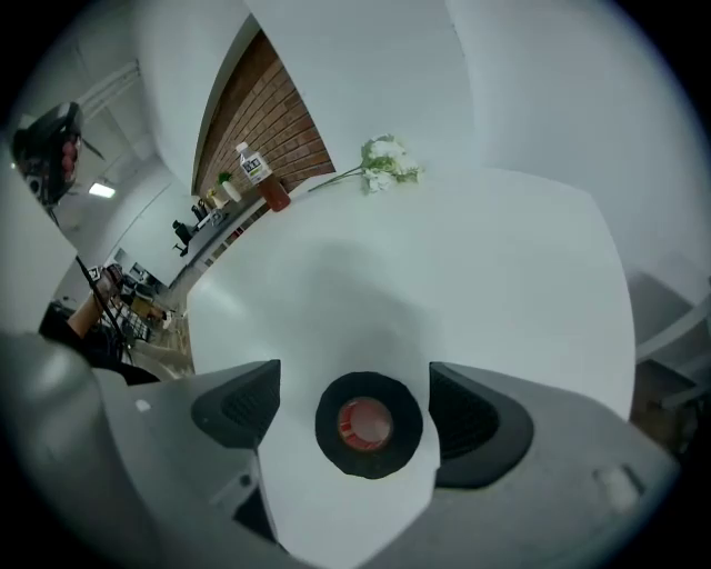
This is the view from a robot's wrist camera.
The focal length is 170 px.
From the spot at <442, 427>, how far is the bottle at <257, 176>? 0.592 m
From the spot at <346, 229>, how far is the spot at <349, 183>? 0.208 m
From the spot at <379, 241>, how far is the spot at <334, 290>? 0.095 m
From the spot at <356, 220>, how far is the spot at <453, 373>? 0.275 m
